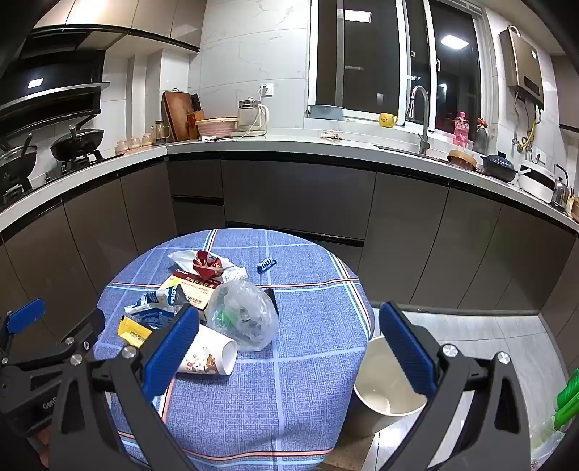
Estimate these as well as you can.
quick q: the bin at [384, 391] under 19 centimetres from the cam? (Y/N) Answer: N
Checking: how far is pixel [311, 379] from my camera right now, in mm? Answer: It's roughly 258 millimetres from the lens.
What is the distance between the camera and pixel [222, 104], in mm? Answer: The camera is 1339 millimetres from pixel [222, 104].
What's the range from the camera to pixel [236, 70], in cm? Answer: Somewhere near 119.5 centimetres.
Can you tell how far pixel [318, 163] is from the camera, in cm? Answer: Somewhere near 85.6 centimetres.
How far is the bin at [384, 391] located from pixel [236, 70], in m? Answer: Somewhere around 1.860 metres.
